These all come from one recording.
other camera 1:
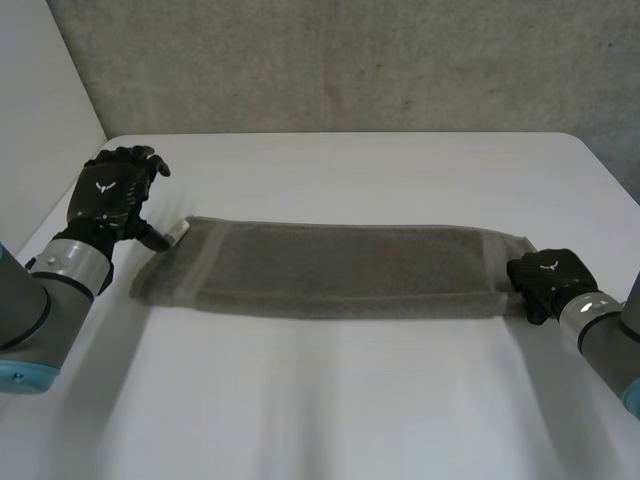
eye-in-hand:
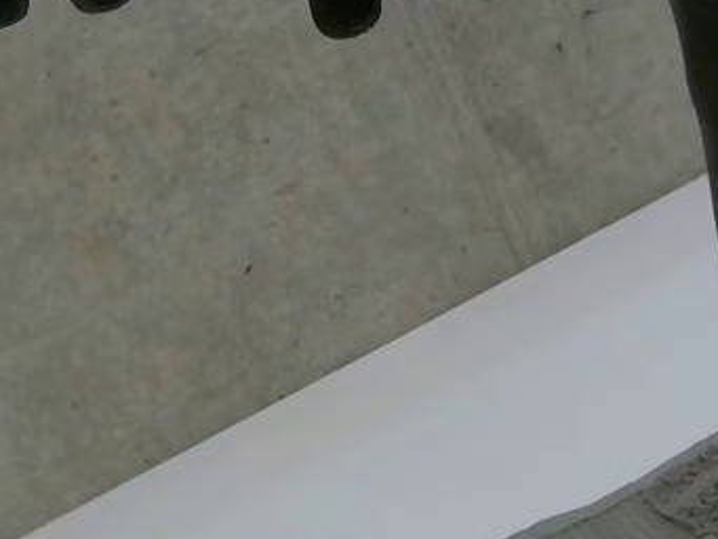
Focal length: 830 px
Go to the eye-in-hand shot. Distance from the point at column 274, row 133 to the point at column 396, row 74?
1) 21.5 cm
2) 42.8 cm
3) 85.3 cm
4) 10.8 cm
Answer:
4
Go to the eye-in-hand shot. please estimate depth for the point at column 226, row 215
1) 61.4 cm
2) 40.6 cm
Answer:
1
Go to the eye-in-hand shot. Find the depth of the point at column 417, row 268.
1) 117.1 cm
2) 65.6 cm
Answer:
2
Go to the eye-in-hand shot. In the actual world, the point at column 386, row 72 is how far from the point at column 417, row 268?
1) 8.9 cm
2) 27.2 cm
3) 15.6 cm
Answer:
3
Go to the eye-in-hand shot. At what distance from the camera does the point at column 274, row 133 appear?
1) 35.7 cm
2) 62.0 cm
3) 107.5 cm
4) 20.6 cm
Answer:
2
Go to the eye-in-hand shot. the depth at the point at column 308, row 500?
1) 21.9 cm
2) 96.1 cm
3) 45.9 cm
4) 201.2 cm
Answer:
3
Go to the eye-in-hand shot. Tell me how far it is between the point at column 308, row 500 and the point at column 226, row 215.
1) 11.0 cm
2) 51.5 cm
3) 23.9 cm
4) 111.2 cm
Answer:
3
